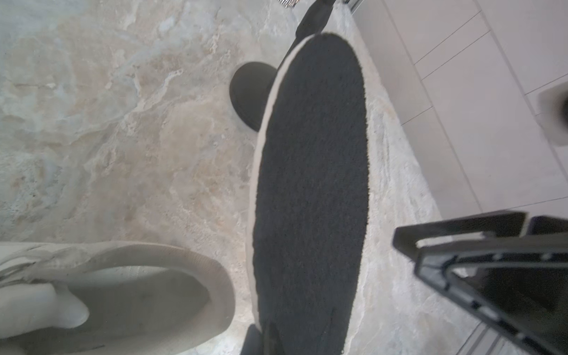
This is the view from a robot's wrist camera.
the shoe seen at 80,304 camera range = 14 centimetres
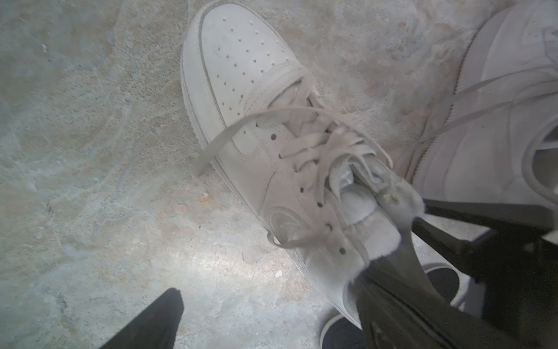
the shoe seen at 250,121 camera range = 13 centimetres
